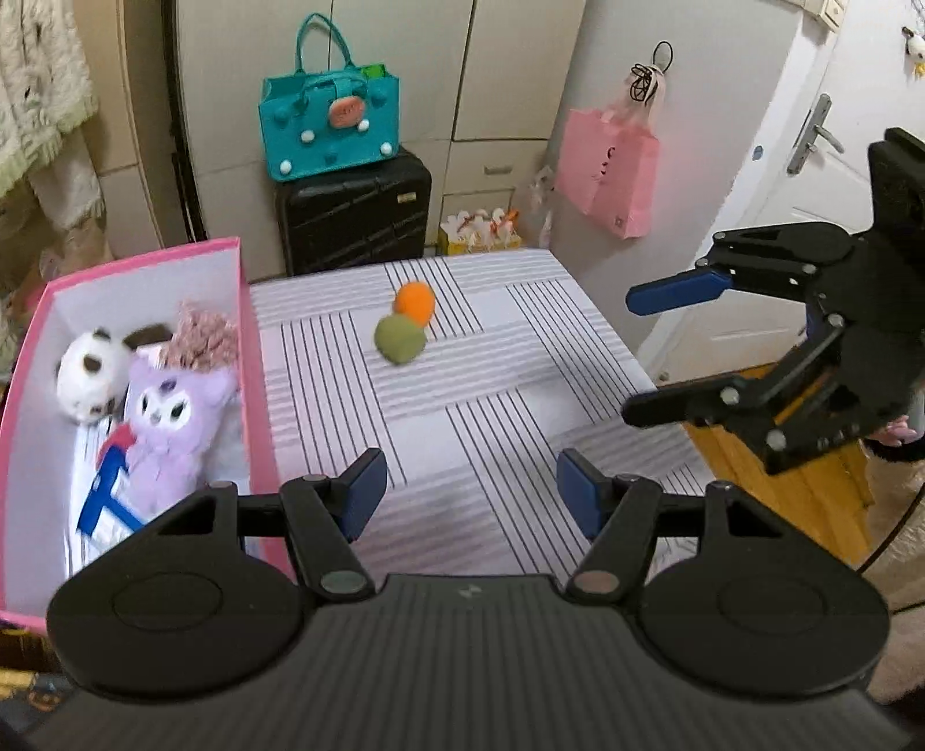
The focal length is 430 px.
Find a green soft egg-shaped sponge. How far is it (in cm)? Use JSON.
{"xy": [399, 337], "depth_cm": 37.1}
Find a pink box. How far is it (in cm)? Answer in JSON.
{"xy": [126, 296], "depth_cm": 28.4}
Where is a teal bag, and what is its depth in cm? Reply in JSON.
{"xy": [329, 121], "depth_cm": 73.2}
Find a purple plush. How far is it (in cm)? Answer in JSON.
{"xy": [174, 408], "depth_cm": 22.1}
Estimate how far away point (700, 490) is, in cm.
34.6
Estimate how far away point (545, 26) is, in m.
0.879
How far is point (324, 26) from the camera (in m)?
0.688
